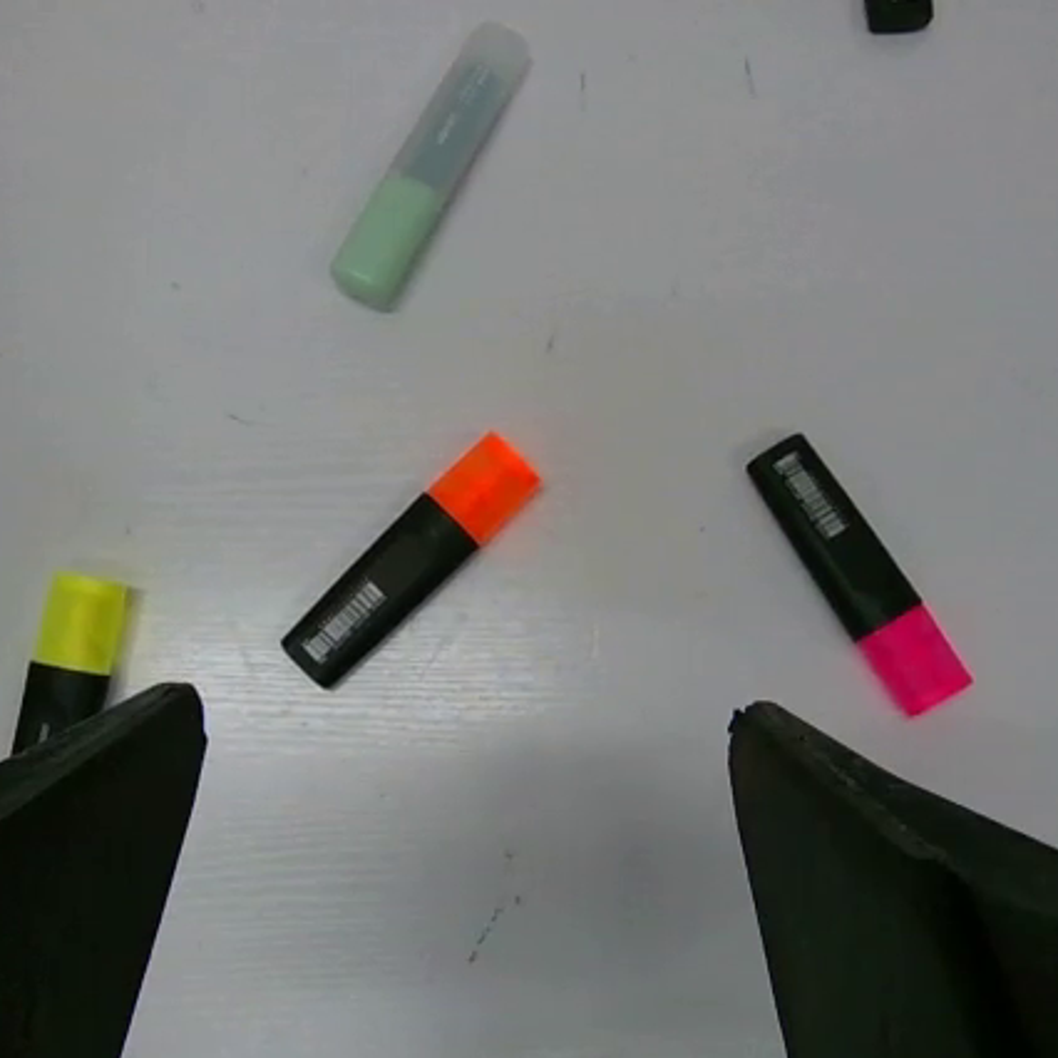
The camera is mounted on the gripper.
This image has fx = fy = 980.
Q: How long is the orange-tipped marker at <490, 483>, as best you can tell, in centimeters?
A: About 10.3 centimeters, I think.
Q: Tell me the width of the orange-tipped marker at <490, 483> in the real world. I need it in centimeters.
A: Something like 2.5 centimeters.
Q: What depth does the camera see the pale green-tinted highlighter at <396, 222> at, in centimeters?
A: It's about 35.1 centimeters away.
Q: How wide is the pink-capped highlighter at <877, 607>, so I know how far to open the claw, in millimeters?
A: My estimate is 25 millimeters.
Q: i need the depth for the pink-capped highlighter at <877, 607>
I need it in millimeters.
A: It's about 328 millimeters away.
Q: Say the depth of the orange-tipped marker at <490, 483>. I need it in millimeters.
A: It's 333 millimeters away.
